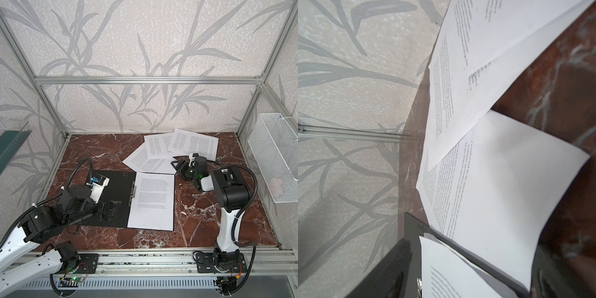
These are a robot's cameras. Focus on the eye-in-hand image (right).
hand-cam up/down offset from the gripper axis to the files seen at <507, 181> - 1.2 cm up
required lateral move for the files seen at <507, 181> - right
